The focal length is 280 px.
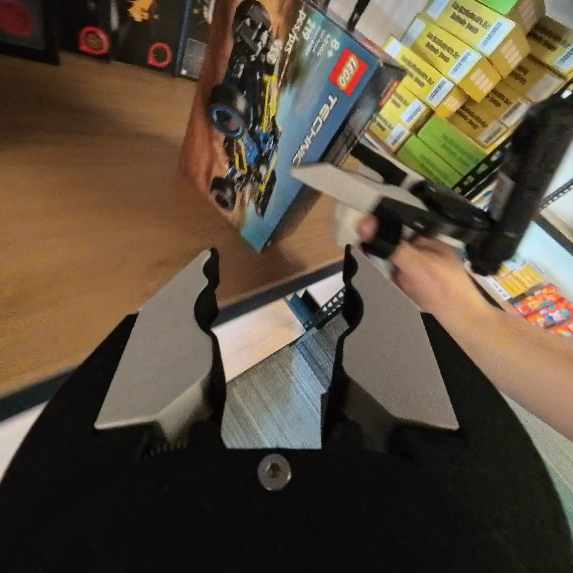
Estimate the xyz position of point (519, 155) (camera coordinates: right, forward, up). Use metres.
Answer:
(0.162, 0.196, 0.092)

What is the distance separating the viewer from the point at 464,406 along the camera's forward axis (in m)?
0.07

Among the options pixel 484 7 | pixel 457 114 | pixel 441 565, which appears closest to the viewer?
pixel 441 565

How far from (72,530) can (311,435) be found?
1.00m

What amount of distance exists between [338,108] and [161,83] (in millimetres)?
358

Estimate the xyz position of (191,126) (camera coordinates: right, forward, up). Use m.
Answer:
(-0.095, 0.272, 0.159)

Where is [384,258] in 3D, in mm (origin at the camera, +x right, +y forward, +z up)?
(83, 244, 25)

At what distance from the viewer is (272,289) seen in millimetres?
290

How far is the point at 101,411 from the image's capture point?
6.5 centimetres

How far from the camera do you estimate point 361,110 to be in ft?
0.67

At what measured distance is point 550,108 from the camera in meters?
0.17

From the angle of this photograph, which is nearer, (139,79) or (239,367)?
(139,79)

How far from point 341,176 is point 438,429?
0.17m

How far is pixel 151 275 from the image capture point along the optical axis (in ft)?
0.74

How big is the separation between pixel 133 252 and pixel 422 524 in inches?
9.60

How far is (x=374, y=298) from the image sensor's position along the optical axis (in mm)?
98

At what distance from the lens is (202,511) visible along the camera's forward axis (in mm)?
47

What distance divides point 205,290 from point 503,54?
3.256 ft

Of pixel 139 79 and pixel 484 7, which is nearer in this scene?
pixel 139 79

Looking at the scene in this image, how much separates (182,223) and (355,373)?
24.8cm

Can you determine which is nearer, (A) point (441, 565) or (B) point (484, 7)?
(A) point (441, 565)

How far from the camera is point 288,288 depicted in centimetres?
31.9

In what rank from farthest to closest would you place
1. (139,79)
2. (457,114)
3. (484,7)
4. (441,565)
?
(457,114), (484,7), (139,79), (441,565)
